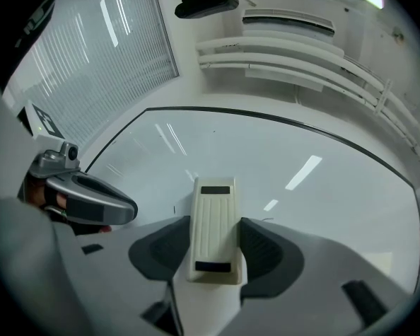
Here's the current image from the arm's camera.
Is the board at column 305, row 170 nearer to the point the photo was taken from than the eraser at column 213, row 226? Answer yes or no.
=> No.
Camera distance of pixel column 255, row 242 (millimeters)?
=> The camera is separated from pixel column 255, row 242 by 66 millimeters.
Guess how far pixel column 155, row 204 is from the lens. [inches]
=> In camera coordinates, pixel column 155, row 204 has a depth of 6.1 inches.
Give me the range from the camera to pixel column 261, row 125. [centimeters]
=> Measured from the camera, pixel column 261, row 125 is 22.0 centimeters away.
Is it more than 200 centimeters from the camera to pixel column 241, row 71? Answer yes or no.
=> No.
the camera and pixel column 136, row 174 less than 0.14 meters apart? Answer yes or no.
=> No.
